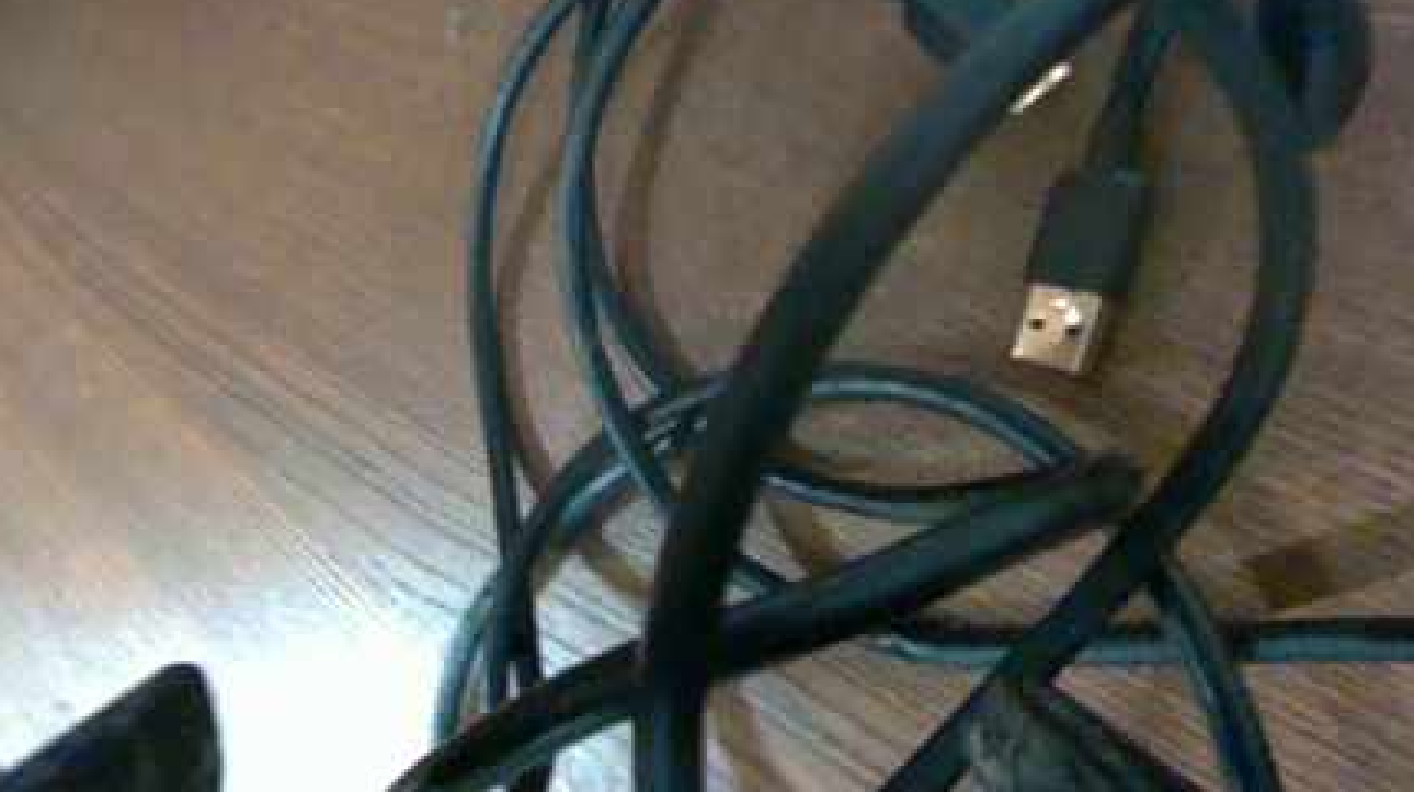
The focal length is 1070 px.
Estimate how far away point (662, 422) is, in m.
0.21
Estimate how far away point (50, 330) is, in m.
0.39
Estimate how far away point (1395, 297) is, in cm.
14.8
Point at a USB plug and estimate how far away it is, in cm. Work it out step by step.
Location: (1086, 244)
Endpoints: (1052, 366), (1108, 170)
Apparent size = √((1108 − 1052)² + (366 − 170)²) = 204 px
Actual size ≈ 3.2 cm
Depth = focal length × actual size / apparent size = 1070 × 3.2 / 204 = 16.8 cm
